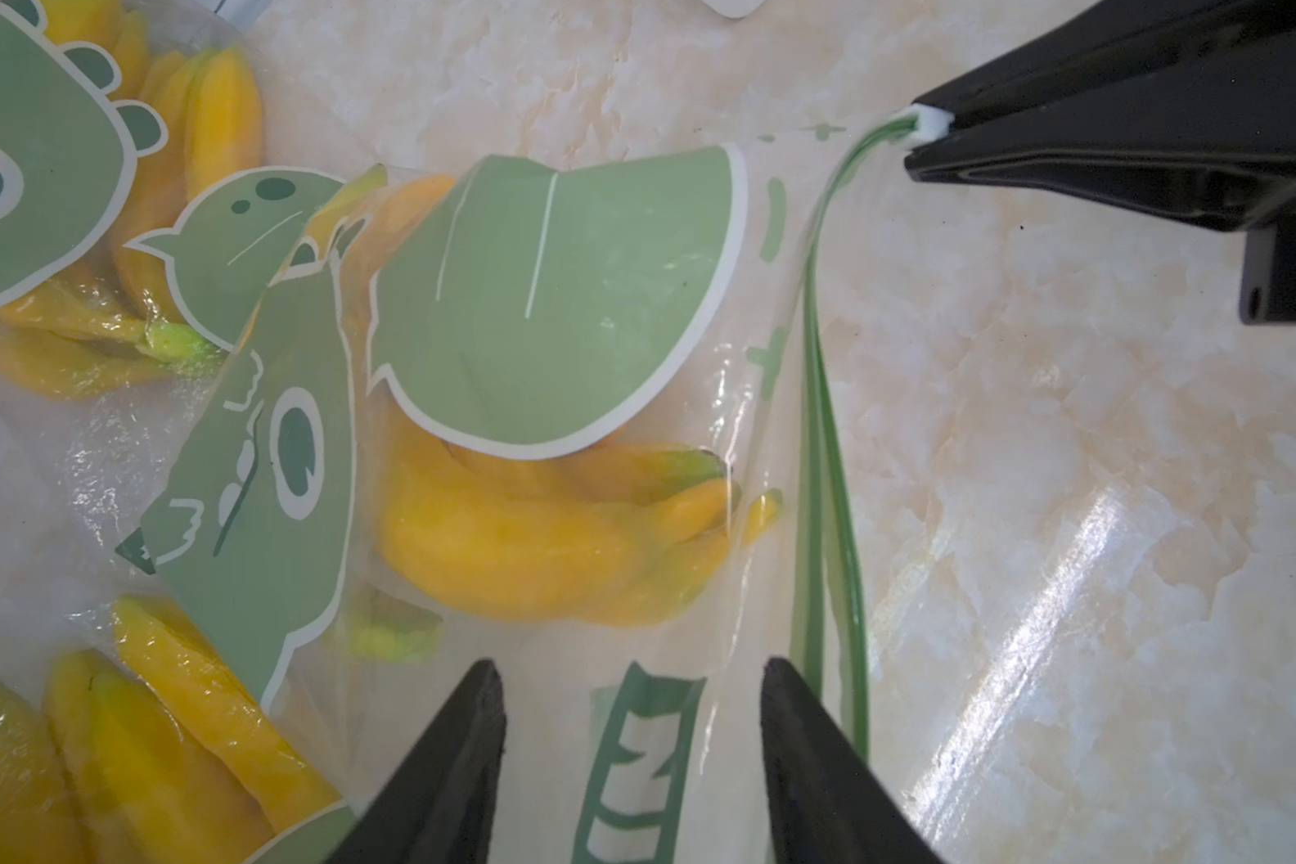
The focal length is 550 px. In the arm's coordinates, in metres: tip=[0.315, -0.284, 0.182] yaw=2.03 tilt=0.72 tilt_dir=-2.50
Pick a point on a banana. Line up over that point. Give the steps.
Banana: at (11, 771)
Where the gripper would land: (692, 587)
Offset right in the picture ~ -0.265 m
Offset up in the picture ~ -0.063 m
Picture right, in the arm's axes = (cos(yaw), sin(yaw)) = (cos(2.03), sin(2.03)) = (-0.443, 0.896)
Picture up, in the arm's axes = (-sin(yaw), cos(yaw)) = (-0.896, -0.443)
Move = offset right * picture right + offset up * picture up = -0.265 * (-0.443, 0.896) + (-0.063) * (-0.896, -0.443) = (0.174, -0.210) m
Goal = tip + move = (0.315, -0.284) + (0.174, -0.210) = (0.489, -0.494) m
Length of the move = sqrt(0.174**2 + (-0.210)**2) = 0.273 m
Lined up before the move (within 0.02 m)? 0.273 >= 0.02, so no
